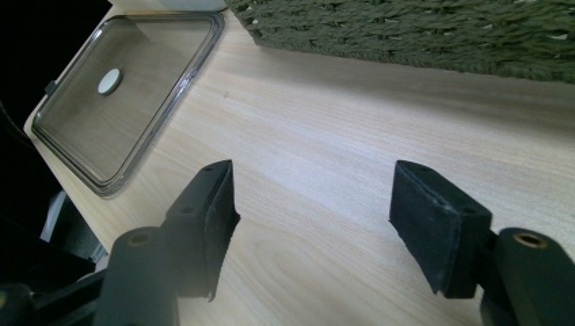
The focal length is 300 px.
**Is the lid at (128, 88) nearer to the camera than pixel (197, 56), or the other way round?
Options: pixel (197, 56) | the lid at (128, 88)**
pixel (197, 56)

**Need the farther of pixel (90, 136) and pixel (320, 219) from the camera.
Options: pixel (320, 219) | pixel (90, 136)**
pixel (90, 136)

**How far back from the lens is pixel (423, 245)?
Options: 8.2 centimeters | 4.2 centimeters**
8.2 centimeters

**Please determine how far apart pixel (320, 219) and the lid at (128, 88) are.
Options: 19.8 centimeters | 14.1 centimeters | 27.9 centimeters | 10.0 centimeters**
27.9 centimeters

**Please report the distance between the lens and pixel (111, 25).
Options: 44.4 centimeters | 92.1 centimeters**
44.4 centimeters

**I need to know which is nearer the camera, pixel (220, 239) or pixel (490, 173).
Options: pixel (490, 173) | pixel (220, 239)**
pixel (220, 239)

